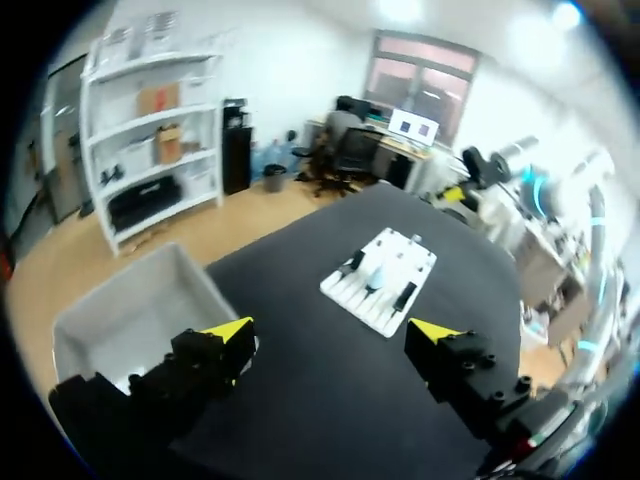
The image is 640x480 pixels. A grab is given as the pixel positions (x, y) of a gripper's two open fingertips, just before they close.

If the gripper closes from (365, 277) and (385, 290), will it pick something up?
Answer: Yes

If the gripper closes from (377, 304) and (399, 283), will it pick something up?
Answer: No

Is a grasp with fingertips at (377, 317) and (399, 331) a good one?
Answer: No

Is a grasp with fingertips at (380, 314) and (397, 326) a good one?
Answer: No

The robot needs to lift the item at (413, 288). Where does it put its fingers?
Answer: [[391, 298], [408, 309]]

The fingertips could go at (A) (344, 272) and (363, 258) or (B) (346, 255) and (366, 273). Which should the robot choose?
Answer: B

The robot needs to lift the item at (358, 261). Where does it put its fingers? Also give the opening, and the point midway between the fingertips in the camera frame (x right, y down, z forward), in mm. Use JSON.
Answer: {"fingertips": [[346, 256], [361, 275]], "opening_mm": 56, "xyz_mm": [49, 42, 417]}

